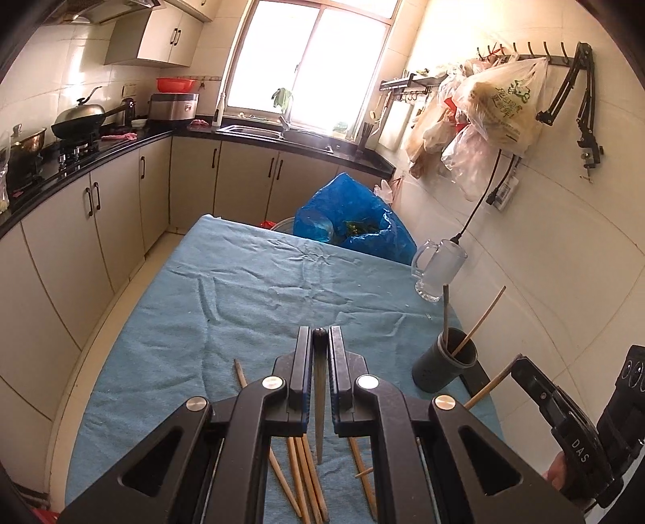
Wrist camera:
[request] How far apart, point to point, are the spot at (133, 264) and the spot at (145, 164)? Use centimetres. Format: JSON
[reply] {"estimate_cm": 58.7}
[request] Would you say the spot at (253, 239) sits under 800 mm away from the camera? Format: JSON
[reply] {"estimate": true}
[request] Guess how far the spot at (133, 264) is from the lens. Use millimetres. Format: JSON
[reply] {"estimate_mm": 1169}
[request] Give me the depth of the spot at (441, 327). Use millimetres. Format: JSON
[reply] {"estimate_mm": 527}
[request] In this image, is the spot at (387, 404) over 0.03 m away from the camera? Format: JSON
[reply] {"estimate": true}
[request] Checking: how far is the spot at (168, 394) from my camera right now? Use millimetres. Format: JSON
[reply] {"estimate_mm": 249}
